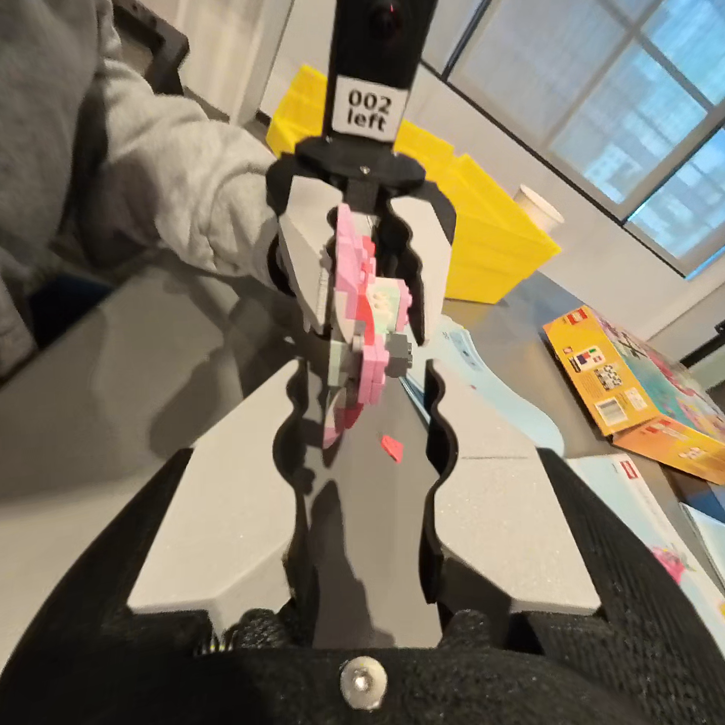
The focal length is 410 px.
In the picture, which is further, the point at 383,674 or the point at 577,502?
the point at 577,502

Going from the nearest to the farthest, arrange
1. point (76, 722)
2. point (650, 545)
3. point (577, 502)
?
point (76, 722)
point (577, 502)
point (650, 545)

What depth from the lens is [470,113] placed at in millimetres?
2607

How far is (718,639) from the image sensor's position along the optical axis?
0.309 metres

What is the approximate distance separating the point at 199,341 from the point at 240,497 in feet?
0.632

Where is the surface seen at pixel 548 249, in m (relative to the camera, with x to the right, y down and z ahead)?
(0.222, -0.130, 0.495)

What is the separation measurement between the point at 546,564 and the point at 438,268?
0.443 feet

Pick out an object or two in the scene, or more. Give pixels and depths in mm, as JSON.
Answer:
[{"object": "orange set box", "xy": [638, 388], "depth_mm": 449}]

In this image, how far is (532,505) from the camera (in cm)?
7.6

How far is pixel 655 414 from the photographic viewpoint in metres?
0.422

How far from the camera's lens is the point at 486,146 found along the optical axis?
269.6cm

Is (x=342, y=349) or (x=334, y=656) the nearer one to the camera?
(x=334, y=656)

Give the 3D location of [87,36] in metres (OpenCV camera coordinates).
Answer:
(-0.124, -0.145, 0.202)

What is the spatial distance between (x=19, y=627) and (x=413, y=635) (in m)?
0.158

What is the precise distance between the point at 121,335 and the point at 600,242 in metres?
3.388

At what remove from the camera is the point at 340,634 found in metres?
0.173

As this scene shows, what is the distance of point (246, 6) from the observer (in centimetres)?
222.4

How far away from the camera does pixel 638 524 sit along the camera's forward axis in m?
0.366
